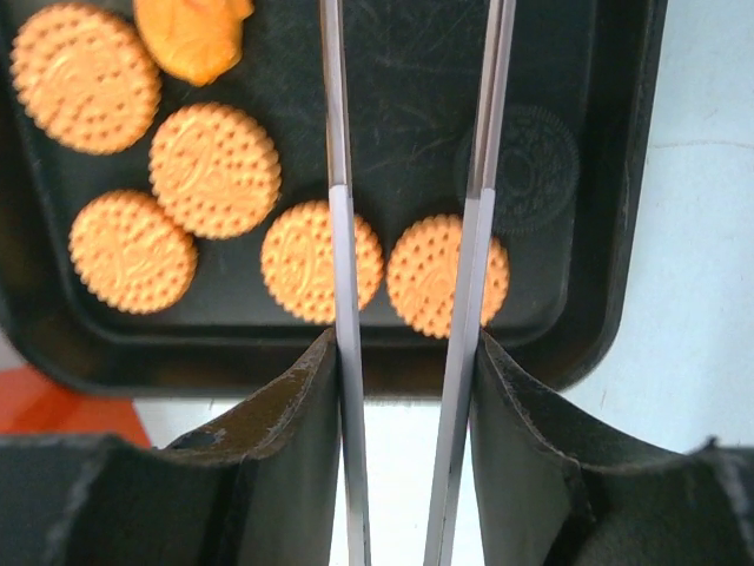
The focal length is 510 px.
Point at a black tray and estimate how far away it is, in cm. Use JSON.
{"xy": [209, 348], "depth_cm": 22.0}
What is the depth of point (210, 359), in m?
0.217
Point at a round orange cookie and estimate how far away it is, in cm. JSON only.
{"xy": [132, 252], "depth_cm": 19.7}
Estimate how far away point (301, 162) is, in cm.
19.3
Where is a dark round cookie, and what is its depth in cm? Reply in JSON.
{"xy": [538, 152], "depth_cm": 17.7}
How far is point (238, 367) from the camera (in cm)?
21.3
